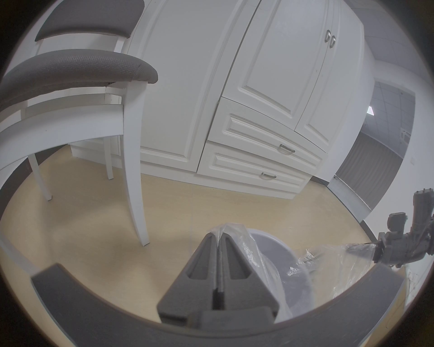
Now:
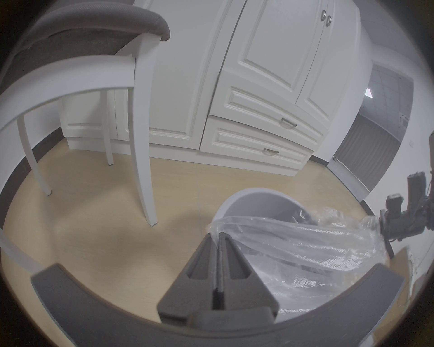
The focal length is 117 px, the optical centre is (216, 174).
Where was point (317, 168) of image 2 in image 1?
[317, 189]
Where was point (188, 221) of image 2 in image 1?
[179, 244]
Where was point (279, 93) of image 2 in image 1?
[278, 119]
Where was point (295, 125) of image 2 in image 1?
[293, 151]
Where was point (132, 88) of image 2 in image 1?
[121, 135]
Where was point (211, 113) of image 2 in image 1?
[209, 139]
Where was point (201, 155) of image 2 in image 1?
[198, 177]
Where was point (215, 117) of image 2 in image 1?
[213, 142]
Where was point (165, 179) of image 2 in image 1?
[161, 199]
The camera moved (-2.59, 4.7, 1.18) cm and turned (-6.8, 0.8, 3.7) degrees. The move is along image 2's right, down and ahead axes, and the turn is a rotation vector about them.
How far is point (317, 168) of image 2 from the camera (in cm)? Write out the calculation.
Match in image 1: (317, 189)
Lens distortion: too large to triangulate
Estimated depth ≈ 136.2 cm
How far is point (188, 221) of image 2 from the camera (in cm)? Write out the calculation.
Match in image 1: (179, 244)
Lens distortion: too large to triangulate
Estimated depth ≈ 35.7 cm
